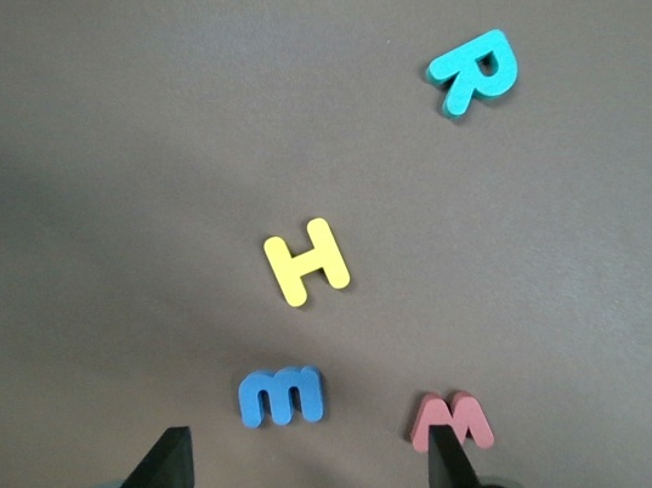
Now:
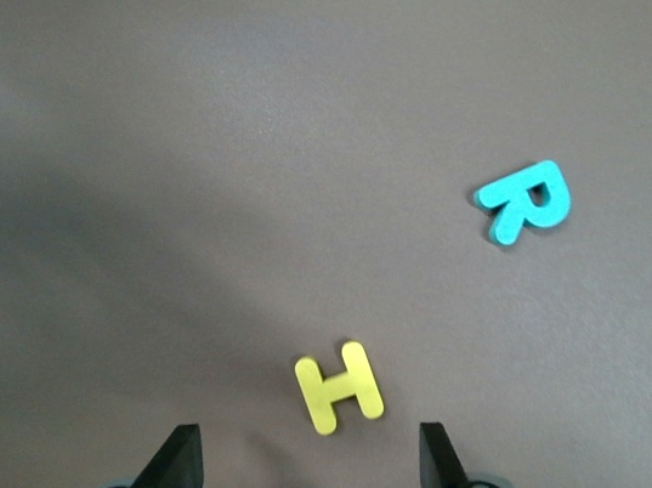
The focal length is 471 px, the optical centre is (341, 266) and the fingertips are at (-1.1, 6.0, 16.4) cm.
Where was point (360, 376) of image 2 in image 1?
[326, 251]
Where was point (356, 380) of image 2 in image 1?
[322, 255]
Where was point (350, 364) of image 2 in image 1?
[316, 241]
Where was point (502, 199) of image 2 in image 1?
[452, 72]
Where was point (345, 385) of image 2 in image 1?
[313, 260]
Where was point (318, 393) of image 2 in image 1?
[288, 269]
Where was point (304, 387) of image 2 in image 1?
[273, 264]
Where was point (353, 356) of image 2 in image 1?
[319, 233]
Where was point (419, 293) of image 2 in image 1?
[378, 169]
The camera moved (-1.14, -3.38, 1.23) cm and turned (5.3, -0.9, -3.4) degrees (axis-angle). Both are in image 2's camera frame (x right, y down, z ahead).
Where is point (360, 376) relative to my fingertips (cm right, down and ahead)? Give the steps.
Same point in image 1: (326, 251)
Lens distortion: small
With the camera's turn undone = (326, 251) rotated by (-5.3, 0.9, 3.4) degrees = (333, 294)
Disparity in y = 294 - 376 = -82 px
Pixels from centre = 294 - 266 = 28 px
Depth = (focal length * move down - pixels from centre * move ahead) / disparity = (471 * (-3.38) - 28 * 1.23) / (-82) = (-1591.98 - 34.44) / (-82) = -1626.42 / (-82) = 19.8 cm
Right of the camera = (x - centre x) * depth / focal length = (360 - 341) * 19.8 / 471 = 0.8 cm
Down from the camera = (y - centre y) * depth / focal length = (376 - 266) * 19.8 / 471 = 4.6 cm
Offset = (right, down, depth) - fingertips = (0.8, 4.6, 19.8) - (-1.1, 6.0, 16.4) = (1.9, -1.4, 3.4) cm
Between the fingers? no
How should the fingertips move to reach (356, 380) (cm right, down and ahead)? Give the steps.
Same point in image 1: (322, 255)
Lens distortion: small
With the camera's turn undone = (322, 255) rotated by (-5.3, 0.9, 3.4) degrees = (329, 298)
Disparity in y = 298 - 380 = -82 px
Pixels from centre = 298 - 266 = 32 px
Depth = (focal length * move down - pixels from centre * move ahead) / disparity = (471 * (-3.38) - 32 * 1.23) / (-82) = (-1591.98 - 39.36) / (-82) = -1631.34 / (-82) = 19.9 cm
Right of the camera = (x - centre x) * depth / focal length = (356 - 341) * 19.9 / 471 = 0.6 cm
Down from the camera = (y - centre y) * depth / focal length = (380 - 266) * 19.9 / 471 = 4.8 cm
Offset = (right, down, depth) - fingertips = (0.6, 4.8, 19.9) - (-1.1, 6.0, 16.4) = (1.7, -1.2, 3.5) cm
Between the fingers? no
